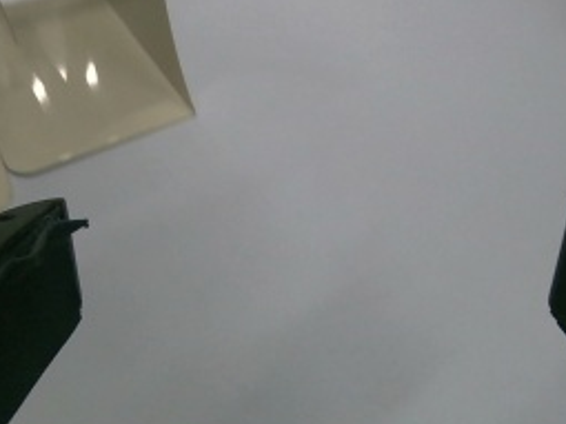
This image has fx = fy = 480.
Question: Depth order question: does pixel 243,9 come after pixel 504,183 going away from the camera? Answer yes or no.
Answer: Yes.

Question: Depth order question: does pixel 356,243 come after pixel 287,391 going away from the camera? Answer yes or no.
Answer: Yes.

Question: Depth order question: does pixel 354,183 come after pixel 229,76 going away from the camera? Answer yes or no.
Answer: No.

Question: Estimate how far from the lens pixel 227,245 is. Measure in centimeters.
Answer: 19.2

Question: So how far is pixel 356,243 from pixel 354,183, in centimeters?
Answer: 3.2

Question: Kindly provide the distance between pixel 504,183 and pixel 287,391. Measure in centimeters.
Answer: 14.0

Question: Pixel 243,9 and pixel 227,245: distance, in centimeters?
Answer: 17.1

